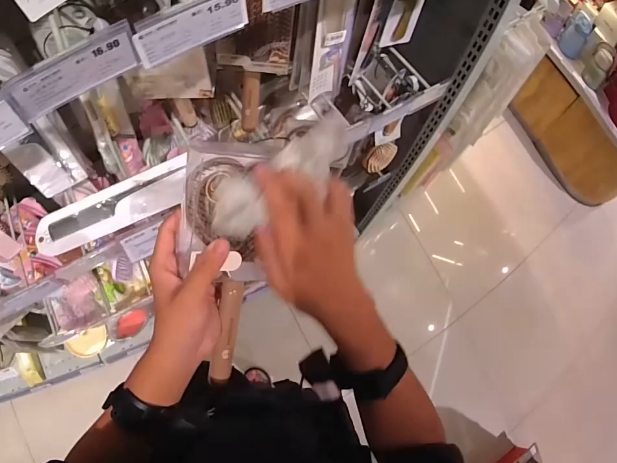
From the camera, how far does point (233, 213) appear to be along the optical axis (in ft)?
1.04

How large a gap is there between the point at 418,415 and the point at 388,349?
8.4 cm

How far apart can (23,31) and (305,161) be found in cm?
34.4

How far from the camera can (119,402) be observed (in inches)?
12.34

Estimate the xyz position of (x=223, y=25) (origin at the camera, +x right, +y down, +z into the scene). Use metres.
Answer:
(-0.057, -0.156, 0.271)

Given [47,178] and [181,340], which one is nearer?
[181,340]

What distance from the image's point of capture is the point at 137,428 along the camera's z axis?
0.31 m

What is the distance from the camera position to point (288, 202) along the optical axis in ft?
1.03

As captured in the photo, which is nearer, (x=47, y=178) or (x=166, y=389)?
(x=166, y=389)

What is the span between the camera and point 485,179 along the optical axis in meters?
2.72

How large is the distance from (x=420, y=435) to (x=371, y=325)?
0.14m

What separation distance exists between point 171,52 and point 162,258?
179 mm

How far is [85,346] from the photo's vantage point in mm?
1143

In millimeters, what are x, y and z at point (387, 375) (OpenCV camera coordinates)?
(82, 136, 364)

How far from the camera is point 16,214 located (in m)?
0.55

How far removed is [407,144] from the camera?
36.27 inches

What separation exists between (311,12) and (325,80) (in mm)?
119

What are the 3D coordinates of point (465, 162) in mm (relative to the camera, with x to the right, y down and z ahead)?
(1149, -451, 2695)

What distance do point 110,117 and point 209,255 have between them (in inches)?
11.64

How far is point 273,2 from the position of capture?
0.28 meters
